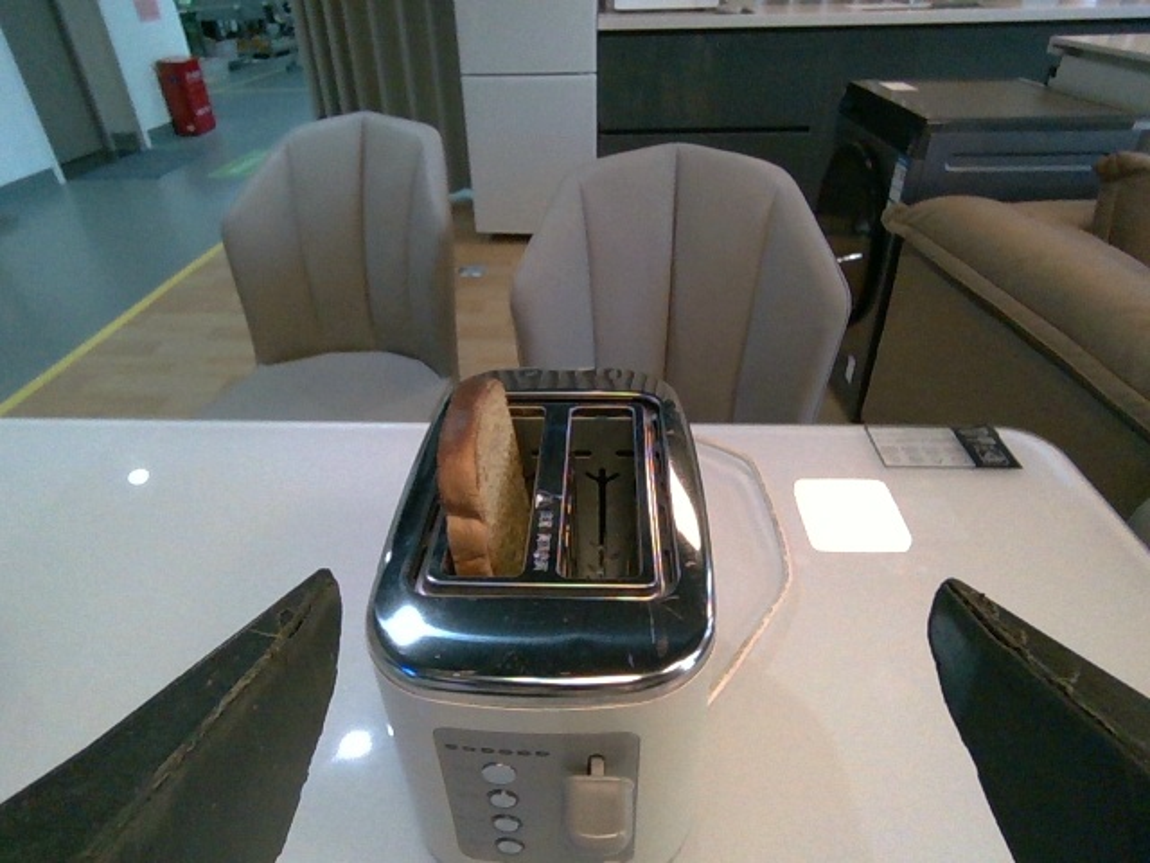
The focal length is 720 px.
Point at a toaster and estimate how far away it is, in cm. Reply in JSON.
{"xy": [545, 687], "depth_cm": 27.1}
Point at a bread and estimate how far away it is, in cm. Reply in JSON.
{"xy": [477, 459], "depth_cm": 32.9}
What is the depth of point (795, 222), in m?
1.03
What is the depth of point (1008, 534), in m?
0.62
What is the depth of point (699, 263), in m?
1.09
